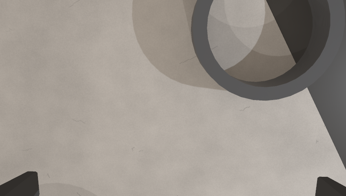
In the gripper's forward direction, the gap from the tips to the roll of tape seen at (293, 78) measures 0.09 m.
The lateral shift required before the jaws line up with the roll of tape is 0.08 m right.
